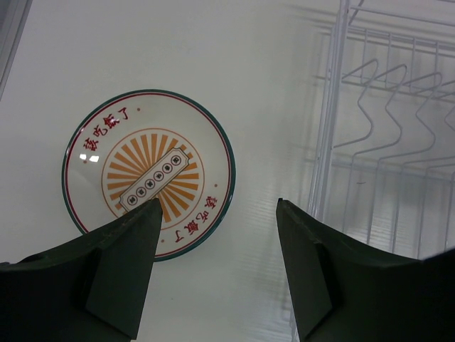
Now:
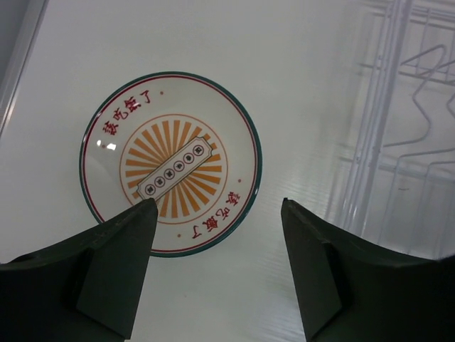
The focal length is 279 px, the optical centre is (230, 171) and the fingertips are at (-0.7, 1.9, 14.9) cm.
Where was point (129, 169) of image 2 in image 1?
[110, 182]
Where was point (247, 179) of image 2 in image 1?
[223, 183]
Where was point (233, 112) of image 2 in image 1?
[206, 124]
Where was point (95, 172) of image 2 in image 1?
[79, 185]
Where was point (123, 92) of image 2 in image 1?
[102, 110]
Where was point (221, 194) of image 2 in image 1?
[200, 199]
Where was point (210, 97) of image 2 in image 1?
[183, 111]
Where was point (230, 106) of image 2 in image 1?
[203, 118]
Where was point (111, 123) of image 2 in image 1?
[92, 140]
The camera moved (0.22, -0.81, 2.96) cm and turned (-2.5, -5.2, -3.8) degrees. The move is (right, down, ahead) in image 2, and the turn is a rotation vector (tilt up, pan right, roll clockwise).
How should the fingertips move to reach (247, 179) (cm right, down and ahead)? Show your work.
Same point in image 1: (223, 183)
Lens distortion: small
Without the rotation = (223, 183) rotated by (2.5, 5.2, 3.8) degrees = (248, 171)
Disparity in y = 171 - 179 = -8 px, too small to triangulate
Depth ~ 29.9 cm
Right of the camera = (x - centre x) * depth / focal length = (247 - 230) * 29.9 / 279 = 1.8 cm
Down from the camera = (y - centre y) * depth / focal length = (179 - 171) * 29.9 / 279 = 0.9 cm
Offset = (right, down, depth) - fingertips = (1.8, 0.9, 29.9) - (-0.7, 1.9, 14.9) = (2.5, -1.0, 15.0) cm
If I closed now, would that point be between the fingertips? no
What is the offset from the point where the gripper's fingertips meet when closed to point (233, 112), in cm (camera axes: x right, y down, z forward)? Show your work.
Same point in image 1: (206, 124)
Lens distortion: small
Without the rotation = (206, 124) rotated by (2.5, 5.2, 3.8) degrees = (235, 111)
Disparity in x = 235 - 233 = 2 px, too small to triangulate
Depth ~ 30.2 cm
Right of the camera = (x - centre x) * depth / focal length = (233 - 230) * 30.2 / 279 = 0.3 cm
Down from the camera = (y - centre y) * depth / focal length = (112 - 171) * 30.2 / 279 = -6.4 cm
Offset = (right, down, depth) - fingertips = (0.3, -6.4, 30.2) - (-0.7, 1.9, 14.9) = (1.0, -8.3, 15.3) cm
If I closed now, would that point be between the fingertips? no
